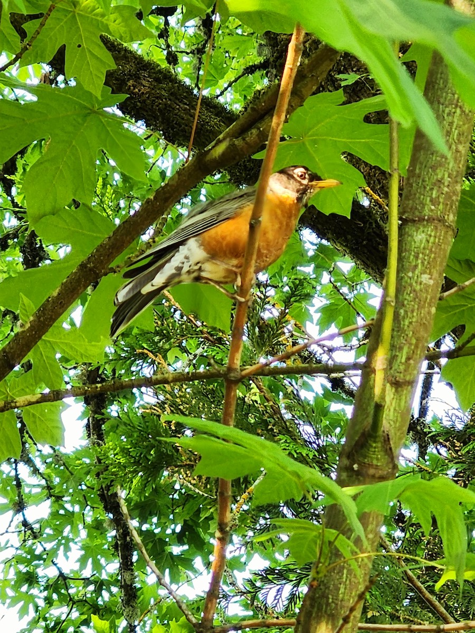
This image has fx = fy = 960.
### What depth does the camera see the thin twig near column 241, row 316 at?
97.9 centimeters

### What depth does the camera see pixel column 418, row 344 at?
94.6 centimeters

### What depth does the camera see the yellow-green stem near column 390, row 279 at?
90.8 centimeters

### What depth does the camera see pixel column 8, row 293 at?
128.7 centimeters

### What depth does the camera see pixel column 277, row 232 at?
139.5 centimeters

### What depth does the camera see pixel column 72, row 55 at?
123.4 centimeters

